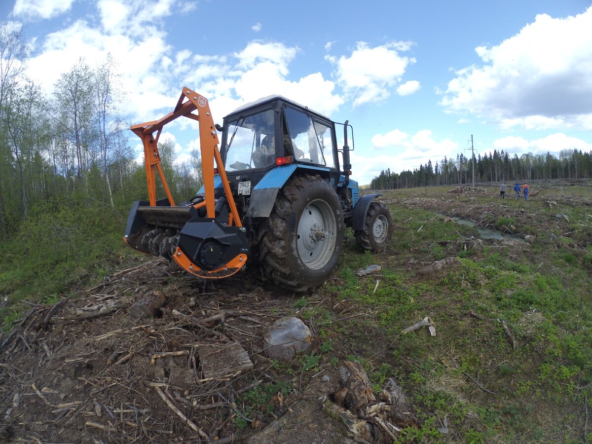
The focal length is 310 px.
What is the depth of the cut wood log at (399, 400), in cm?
229.9
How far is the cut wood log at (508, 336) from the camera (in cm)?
317.0
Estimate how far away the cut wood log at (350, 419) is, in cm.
207.1
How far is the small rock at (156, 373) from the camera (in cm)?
248.3
